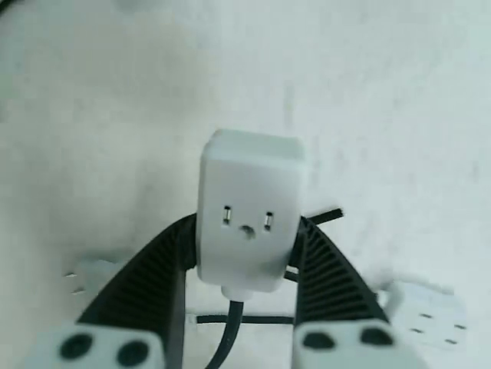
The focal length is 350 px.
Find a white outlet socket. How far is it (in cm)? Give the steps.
Position in the image: (250, 207)
Opposite edges: (197, 213), (299, 220)
Size in pixels = sqrt((299 - 197)^2 + (220 - 213)^2) = 102 px
True size: about 3.4 cm
Depth = focal length * true size / size in pixels = 350 * 3.4 / 102 = 11.7 cm
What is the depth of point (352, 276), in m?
0.098
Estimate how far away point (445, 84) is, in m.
0.178
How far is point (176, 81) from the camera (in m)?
0.189
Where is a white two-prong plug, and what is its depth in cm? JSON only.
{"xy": [85, 274], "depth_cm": 23.4}
